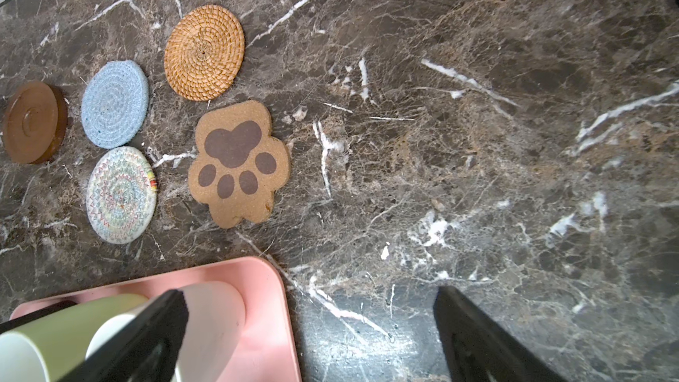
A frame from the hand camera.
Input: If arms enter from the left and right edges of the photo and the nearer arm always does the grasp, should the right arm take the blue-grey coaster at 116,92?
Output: No
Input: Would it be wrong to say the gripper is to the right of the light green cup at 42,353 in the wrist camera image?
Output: No
